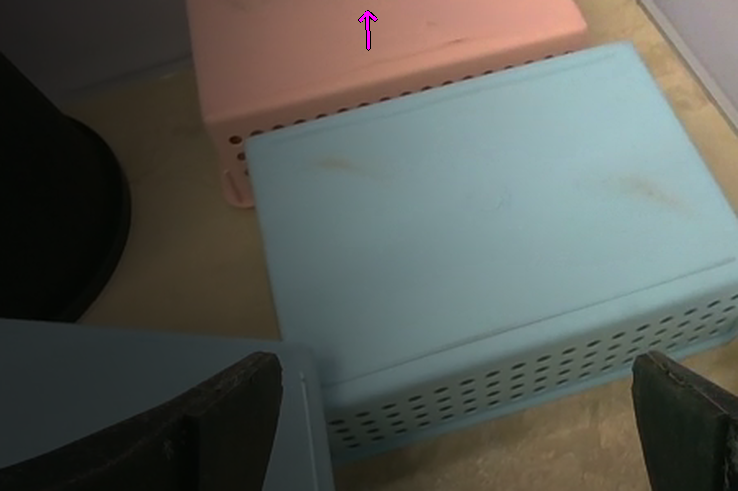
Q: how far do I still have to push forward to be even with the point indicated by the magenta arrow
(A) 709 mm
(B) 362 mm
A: (B)
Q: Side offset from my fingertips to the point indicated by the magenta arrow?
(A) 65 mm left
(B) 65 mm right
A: (A)
